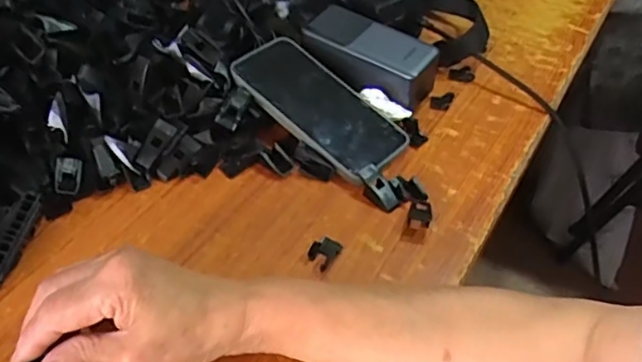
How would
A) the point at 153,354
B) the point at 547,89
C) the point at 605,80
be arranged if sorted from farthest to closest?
the point at 605,80 > the point at 547,89 > the point at 153,354

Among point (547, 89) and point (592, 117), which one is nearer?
point (547, 89)

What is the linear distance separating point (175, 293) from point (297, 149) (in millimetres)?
205

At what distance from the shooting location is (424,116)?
22.61 inches

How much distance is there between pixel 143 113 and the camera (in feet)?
1.646

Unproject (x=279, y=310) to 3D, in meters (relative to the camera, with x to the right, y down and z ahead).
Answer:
(-0.025, 0.077, 0.351)

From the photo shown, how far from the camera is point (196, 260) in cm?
44.4

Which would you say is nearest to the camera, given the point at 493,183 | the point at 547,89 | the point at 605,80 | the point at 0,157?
the point at 0,157

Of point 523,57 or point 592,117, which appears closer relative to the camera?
point 523,57

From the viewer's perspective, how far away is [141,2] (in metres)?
0.615

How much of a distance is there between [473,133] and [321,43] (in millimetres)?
166

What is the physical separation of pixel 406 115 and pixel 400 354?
0.847ft

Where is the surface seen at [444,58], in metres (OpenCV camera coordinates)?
(0.129, -0.129, 0.623)

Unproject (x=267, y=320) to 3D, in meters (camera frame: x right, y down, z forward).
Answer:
(-0.032, 0.082, 0.351)

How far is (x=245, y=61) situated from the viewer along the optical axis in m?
0.541

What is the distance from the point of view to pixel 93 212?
1.522 feet

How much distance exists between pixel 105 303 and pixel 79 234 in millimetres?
143

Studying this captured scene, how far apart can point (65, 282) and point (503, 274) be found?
1031mm

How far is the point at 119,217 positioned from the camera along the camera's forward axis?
464 millimetres

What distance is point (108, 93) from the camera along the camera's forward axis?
1.576 feet

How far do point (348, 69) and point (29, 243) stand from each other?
31.1 cm

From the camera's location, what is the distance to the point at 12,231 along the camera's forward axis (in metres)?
0.425

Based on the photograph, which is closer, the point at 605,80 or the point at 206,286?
the point at 206,286
